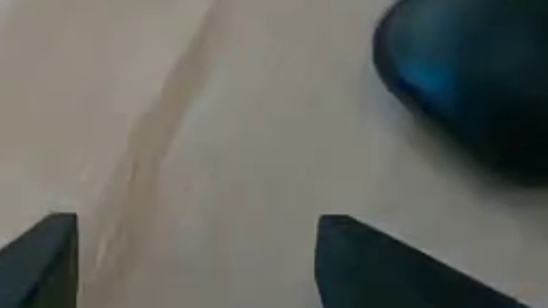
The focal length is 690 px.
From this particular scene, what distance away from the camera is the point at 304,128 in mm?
132

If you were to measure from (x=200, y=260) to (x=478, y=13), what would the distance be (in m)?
0.06

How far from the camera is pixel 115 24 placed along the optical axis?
14.2cm

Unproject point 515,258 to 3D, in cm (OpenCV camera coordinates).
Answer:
(3.8, 1.7, 12.3)

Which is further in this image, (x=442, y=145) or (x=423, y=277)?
(x=442, y=145)

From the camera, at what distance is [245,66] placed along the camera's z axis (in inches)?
5.39

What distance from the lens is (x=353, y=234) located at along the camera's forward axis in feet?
0.34

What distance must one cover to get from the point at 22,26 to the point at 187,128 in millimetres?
45

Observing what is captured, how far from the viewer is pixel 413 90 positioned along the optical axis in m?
0.12

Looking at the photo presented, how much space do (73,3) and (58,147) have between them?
1.33 inches

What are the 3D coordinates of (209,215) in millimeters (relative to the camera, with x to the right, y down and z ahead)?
(-12, 11, 127)

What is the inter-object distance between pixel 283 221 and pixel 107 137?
0.04 m

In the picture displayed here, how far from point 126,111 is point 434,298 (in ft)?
0.24

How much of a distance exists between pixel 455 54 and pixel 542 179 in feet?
0.08

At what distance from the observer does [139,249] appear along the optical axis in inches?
4.95

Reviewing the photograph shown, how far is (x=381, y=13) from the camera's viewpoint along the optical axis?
0.14 metres

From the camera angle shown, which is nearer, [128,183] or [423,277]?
[423,277]

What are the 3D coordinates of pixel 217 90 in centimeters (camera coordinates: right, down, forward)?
(-1.1, -1.3, 13.5)

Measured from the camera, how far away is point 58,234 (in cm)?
9.2

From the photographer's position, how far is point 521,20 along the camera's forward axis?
119 millimetres

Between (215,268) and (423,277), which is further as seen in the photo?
(215,268)
